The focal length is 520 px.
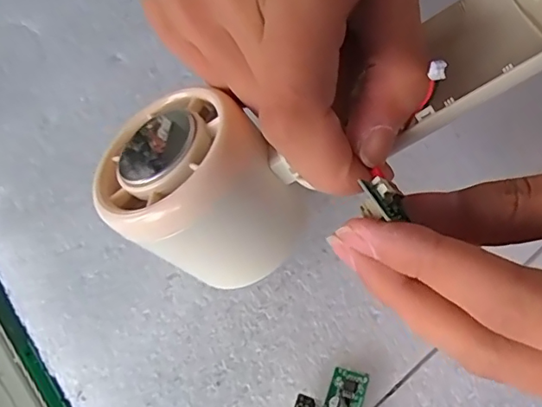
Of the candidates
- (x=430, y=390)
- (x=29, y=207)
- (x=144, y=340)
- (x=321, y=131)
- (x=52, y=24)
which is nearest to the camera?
(x=321, y=131)

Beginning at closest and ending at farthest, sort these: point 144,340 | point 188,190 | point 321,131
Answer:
point 321,131 → point 188,190 → point 144,340

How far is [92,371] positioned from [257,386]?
0.208ft

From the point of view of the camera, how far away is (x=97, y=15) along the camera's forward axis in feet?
0.922

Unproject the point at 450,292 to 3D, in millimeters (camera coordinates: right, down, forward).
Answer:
(46, 22, 129)

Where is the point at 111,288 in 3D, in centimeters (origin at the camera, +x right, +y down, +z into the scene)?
(-6.1, 3.3, 22.8)

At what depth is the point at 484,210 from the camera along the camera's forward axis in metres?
0.140

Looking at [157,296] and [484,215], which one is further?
[157,296]

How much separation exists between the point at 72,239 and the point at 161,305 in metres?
0.050

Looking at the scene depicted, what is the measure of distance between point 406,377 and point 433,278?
0.260 feet

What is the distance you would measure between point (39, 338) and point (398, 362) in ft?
0.455

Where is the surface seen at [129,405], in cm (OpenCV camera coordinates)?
(-4.9, 7.3, 21.1)

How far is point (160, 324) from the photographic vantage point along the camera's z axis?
0.220 m

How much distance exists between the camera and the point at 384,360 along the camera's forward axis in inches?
7.82

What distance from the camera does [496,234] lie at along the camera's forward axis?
140 millimetres

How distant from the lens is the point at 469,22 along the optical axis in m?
0.171

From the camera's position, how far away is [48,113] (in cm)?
26.5

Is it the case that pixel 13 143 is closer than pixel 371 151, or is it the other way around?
pixel 371 151

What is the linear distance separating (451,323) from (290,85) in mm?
75

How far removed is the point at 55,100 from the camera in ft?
0.876

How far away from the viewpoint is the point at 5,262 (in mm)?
242

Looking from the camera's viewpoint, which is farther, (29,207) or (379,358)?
(29,207)

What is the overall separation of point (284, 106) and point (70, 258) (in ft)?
0.462
